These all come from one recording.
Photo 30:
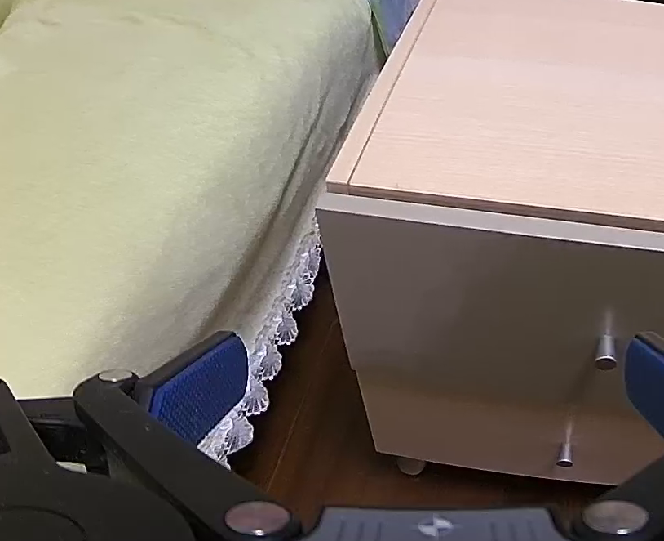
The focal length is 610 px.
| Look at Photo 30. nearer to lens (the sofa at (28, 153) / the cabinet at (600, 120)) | The cabinet |
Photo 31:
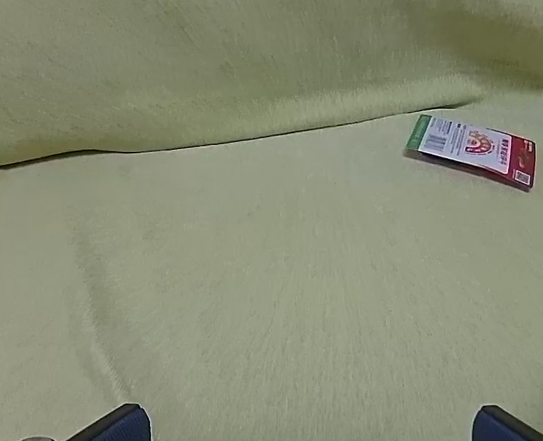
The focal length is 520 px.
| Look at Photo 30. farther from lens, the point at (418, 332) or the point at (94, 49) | The point at (94, 49) |
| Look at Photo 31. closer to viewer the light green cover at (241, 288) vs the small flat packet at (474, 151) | The light green cover |
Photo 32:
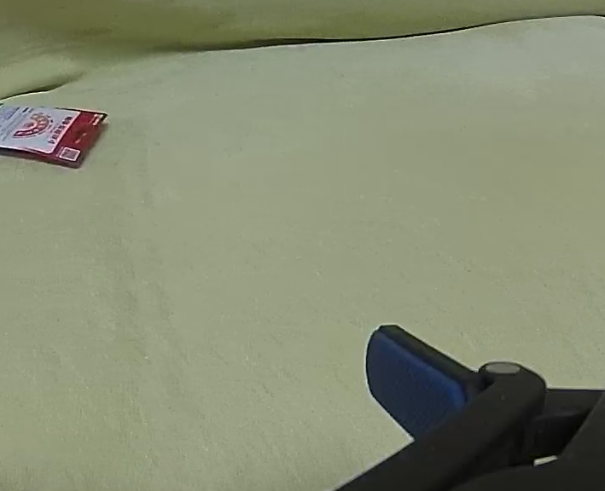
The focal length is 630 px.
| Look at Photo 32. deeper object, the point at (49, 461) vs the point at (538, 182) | The point at (538, 182) |
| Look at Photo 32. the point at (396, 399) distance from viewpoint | 124 mm |
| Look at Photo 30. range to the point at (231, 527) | 65 mm |
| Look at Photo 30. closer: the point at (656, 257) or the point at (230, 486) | The point at (230, 486) |
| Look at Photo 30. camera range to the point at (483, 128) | 432 mm |
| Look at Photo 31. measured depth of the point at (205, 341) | 352 mm |
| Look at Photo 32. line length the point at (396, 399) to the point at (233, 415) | 217 mm |
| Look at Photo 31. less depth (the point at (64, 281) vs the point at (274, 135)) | The point at (64, 281) |
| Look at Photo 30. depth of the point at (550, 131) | 420 mm |
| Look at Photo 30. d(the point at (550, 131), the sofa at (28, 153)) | 540 mm |
